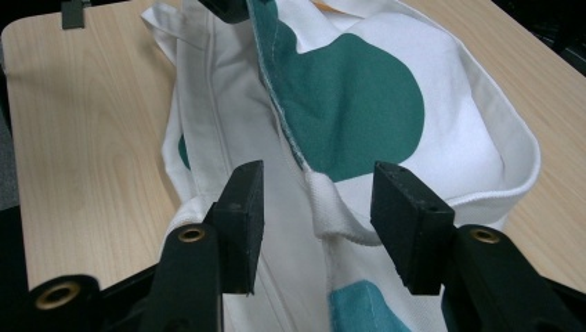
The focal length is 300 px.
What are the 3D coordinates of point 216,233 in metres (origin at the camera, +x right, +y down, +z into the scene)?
(-0.017, 0.015, 0.068)

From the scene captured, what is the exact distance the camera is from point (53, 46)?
1.004 feet

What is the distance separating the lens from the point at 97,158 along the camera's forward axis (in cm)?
25.0

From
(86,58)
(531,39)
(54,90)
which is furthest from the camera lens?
(531,39)

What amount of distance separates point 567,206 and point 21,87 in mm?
517

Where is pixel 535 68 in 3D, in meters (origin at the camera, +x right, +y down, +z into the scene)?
(0.302, -0.121, 0.370)

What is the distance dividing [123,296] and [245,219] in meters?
0.030

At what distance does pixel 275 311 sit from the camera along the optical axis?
191mm

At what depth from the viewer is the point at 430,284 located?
7.6 centimetres

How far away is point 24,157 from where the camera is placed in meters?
0.244

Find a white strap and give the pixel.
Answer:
(339, 222)

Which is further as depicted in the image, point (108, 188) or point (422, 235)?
point (108, 188)

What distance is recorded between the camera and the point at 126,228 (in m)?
0.224

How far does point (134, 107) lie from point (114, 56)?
0.075 metres

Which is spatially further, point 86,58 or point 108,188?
point 86,58

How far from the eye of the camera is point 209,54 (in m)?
0.293

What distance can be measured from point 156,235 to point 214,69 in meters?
0.165

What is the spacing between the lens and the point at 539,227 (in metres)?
0.261
